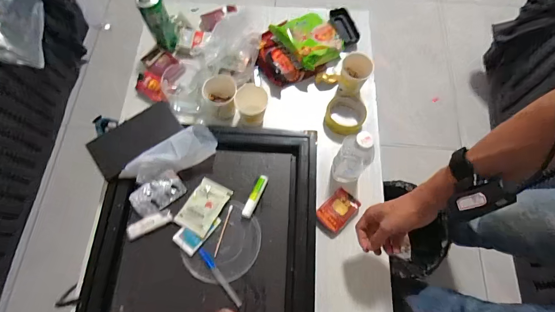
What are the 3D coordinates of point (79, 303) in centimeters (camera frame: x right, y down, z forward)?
(-33.4, 25.0, 52.3)

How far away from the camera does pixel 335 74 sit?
75.4 cm

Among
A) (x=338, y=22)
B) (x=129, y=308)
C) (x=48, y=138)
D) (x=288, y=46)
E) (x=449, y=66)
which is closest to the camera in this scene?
(x=129, y=308)

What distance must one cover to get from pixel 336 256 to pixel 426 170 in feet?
2.632

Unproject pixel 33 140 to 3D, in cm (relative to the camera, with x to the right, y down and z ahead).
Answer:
(-87.7, -5.6, 111.4)

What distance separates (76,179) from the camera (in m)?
1.213

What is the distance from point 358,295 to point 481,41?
1.459m

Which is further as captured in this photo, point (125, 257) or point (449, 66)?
point (449, 66)

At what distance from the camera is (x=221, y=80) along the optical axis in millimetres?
676

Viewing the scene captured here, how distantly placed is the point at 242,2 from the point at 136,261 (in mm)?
1500

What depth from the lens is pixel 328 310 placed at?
58.0 centimetres

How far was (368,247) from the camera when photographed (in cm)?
52.1

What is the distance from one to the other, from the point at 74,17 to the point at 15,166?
0.624 metres

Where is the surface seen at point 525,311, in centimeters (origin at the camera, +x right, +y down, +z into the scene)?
(46.4, 29.2, 57.9)

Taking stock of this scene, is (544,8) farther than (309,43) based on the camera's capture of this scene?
Yes

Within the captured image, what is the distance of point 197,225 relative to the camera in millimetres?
566

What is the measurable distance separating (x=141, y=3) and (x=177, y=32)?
11.5cm

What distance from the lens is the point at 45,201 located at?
1136 mm

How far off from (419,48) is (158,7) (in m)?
1.260

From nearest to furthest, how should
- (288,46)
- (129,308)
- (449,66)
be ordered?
1. (129,308)
2. (288,46)
3. (449,66)

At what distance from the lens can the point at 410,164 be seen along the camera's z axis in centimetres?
125.2

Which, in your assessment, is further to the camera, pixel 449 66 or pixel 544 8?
pixel 449 66

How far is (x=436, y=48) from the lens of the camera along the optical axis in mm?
1498
